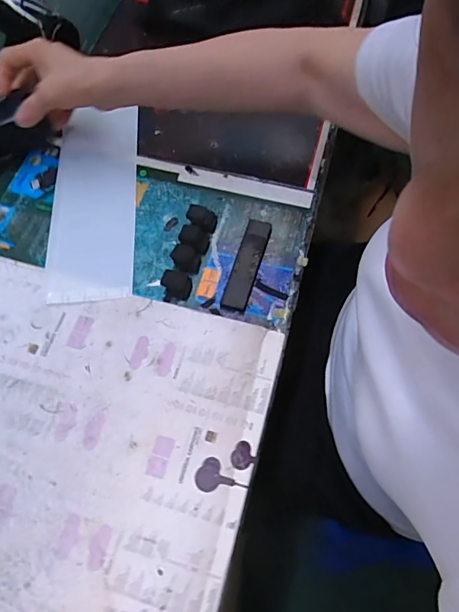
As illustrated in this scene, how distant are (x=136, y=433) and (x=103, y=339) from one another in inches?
4.19

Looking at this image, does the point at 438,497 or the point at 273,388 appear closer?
the point at 438,497

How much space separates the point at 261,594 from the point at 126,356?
0.921 meters

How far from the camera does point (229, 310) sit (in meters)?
0.476

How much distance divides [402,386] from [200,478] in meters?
0.204

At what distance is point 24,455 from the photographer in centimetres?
42.0

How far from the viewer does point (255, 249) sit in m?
0.497

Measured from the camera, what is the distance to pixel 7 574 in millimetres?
379

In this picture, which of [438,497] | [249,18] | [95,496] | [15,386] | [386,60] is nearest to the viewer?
[438,497]

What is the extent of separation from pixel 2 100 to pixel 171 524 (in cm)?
50.9

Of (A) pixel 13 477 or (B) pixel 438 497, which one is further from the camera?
(A) pixel 13 477

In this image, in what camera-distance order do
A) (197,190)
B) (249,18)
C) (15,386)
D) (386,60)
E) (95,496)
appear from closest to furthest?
1. (386,60)
2. (95,496)
3. (15,386)
4. (197,190)
5. (249,18)

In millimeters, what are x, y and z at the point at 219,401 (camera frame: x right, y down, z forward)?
(-9, 95, 433)

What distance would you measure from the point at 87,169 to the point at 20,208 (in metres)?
0.100

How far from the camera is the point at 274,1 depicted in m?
0.685

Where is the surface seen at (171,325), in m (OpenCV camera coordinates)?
(-0.062, 0.021, 0.468)

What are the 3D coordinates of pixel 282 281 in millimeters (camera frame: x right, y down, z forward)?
(60, -27, 491)

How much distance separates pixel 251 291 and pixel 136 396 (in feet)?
0.545

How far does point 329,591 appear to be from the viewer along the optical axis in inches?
42.92

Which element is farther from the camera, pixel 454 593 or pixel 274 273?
pixel 274 273

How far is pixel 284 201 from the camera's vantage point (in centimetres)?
54.0

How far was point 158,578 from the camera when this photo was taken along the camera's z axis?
374 millimetres

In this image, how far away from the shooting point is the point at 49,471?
0.413m
